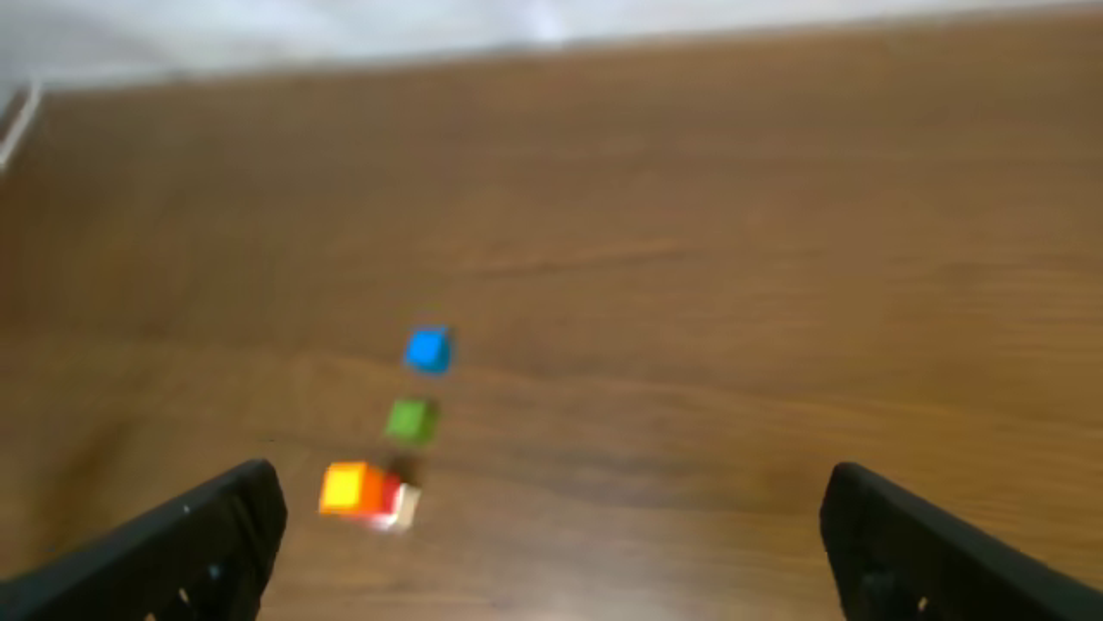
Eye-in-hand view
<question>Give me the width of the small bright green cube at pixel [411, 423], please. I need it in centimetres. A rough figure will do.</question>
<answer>4</answer>
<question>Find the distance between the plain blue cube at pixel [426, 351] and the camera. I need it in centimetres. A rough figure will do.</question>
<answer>44</answer>
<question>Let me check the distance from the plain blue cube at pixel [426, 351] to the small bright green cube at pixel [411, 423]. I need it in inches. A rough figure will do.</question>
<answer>2</answer>
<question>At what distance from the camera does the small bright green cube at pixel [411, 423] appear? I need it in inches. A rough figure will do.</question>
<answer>17</answer>
